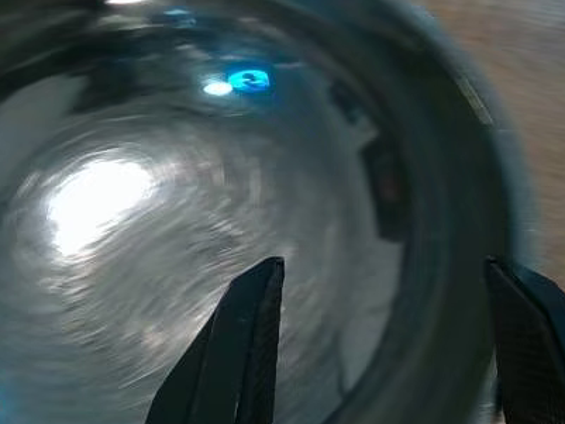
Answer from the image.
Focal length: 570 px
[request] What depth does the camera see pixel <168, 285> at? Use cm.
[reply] 15.8 cm
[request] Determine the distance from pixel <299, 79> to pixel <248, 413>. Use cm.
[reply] 12.5 cm
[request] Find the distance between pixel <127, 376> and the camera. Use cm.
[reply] 14.7 cm
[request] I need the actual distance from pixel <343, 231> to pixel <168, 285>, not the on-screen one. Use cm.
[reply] 5.0 cm
